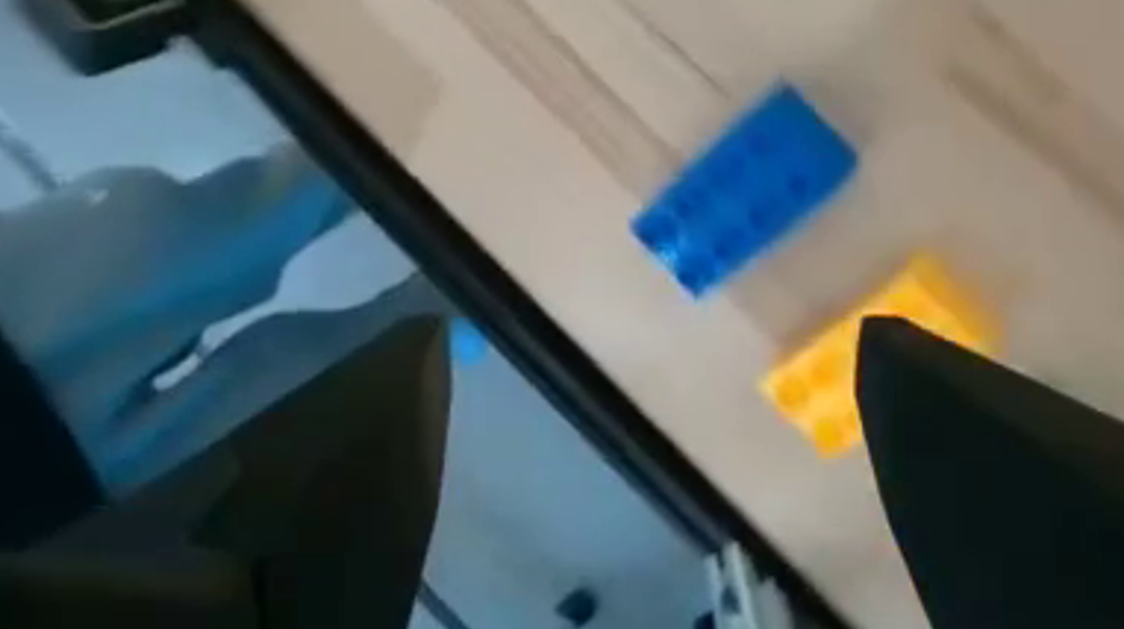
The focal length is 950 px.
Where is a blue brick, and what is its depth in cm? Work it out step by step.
Position in the image: (751, 186)
Opposite edges: (668, 266), (823, 121)
Span in the image = sqrt((823 - 668)^2 + (266 - 121)^2) = 212 px
Actual span: about 6.1 cm
Distance = focal length * actual span / span in the image = 950 * 6.1 / 212 = 27.3 cm
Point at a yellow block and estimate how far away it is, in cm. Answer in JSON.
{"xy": [810, 380], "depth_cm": 26.7}
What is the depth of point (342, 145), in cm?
36.1
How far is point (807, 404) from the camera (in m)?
0.27
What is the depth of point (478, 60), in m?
0.32
